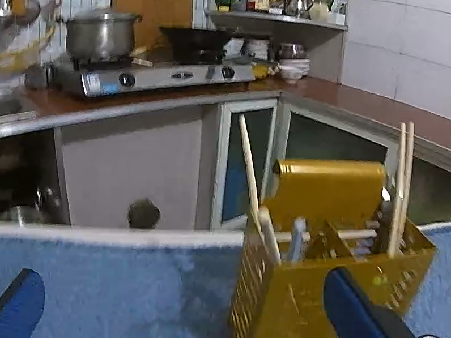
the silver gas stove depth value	1044 mm
